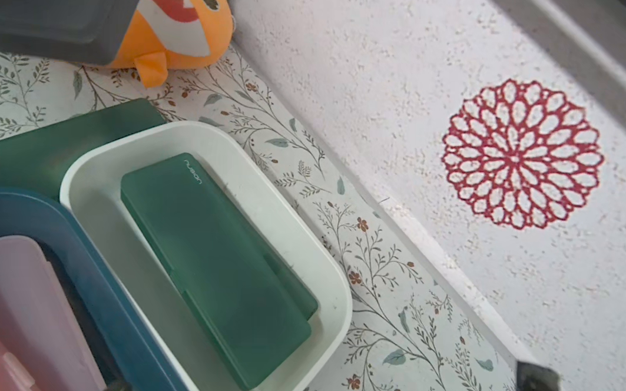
**Question:** I'm wondering how far pixel column 16, row 381 is from pixel column 568, row 8. Give it in cm. Return JSON.
**Answer:** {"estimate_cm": 51.9}

**Question:** Now determine: pixel column 324, row 58 or pixel column 623, row 196, which is farther from the camera? Return JSON.
**Answer:** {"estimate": "pixel column 324, row 58"}

**Question:** Quick check: how far is pixel column 368, row 2 from pixel column 8, row 377 (cm)? Return JSON.
**Answer:** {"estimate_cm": 47.7}

**Question:** What's the straight distance from pixel column 623, row 196 over to pixel column 163, row 33 (cm)? Return JSON.
**Answer:** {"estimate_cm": 52.4}

**Question:** Where along the depth axis is pixel column 8, row 377, counting from the camera (cm)? Return JSON.
**Answer:** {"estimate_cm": 24.4}

